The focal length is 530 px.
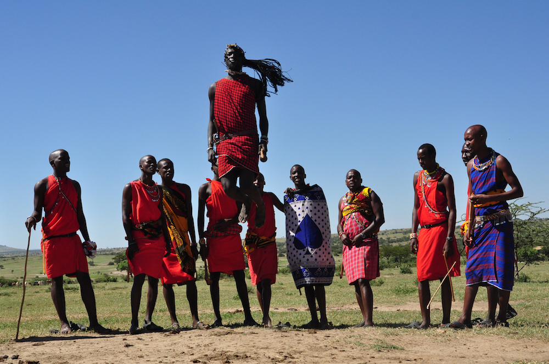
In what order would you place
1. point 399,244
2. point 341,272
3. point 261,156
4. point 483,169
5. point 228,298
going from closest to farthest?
point 261,156 → point 483,169 → point 341,272 → point 228,298 → point 399,244

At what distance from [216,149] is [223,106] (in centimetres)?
52

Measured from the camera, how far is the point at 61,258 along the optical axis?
293 inches

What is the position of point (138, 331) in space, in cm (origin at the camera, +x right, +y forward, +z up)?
(-182, 700, -199)

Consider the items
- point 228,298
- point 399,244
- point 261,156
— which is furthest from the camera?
point 399,244

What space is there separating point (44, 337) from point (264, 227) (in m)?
3.32

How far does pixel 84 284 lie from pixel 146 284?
61.8 ft

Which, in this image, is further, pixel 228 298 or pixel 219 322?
pixel 228 298

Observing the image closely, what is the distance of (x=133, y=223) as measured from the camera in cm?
743

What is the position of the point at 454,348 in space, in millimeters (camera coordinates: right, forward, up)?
(1927, 5629, -1786)

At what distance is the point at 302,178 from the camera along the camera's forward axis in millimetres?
7852

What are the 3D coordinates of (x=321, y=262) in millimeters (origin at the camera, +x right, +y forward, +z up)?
(688, 7605, -1173)

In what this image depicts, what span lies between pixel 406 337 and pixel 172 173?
4.01 m

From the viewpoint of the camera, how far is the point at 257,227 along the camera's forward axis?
19.5ft

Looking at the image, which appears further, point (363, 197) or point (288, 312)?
point (288, 312)

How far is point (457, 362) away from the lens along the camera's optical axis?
503 cm

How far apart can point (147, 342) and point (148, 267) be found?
139 centimetres

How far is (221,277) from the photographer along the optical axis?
26.2 m

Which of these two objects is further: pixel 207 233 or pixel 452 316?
pixel 452 316

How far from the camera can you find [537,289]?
46.3 feet

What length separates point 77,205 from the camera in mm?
7742

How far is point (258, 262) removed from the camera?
7734mm

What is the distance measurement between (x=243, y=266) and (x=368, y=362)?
9.94ft
